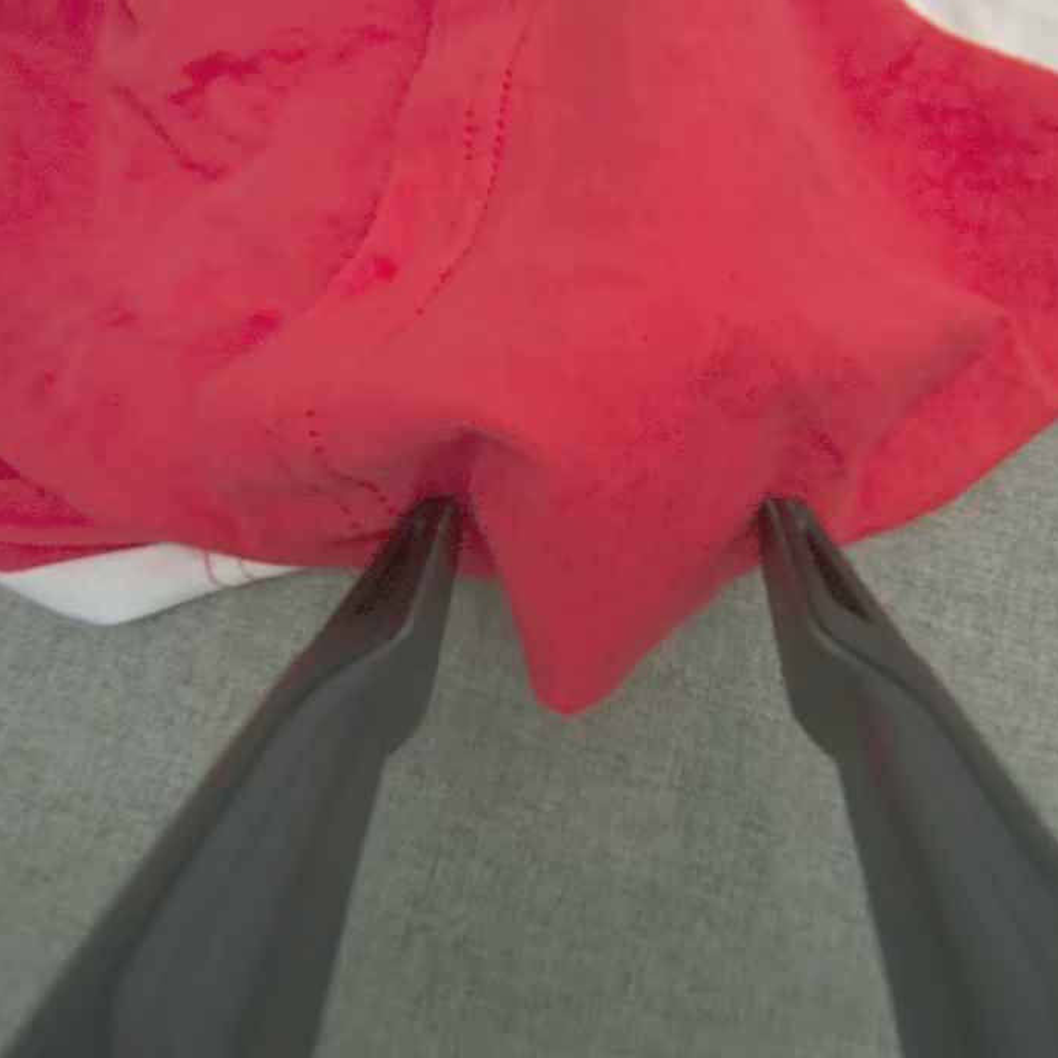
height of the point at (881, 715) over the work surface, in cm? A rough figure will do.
5 cm.
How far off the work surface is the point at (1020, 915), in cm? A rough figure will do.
6 cm.
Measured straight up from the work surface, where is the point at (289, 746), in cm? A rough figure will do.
6 cm.
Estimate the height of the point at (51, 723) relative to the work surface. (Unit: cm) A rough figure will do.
0 cm.
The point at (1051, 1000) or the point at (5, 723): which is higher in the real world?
The point at (1051, 1000).
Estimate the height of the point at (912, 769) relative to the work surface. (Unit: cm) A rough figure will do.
5 cm.
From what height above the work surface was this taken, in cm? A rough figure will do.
13 cm.
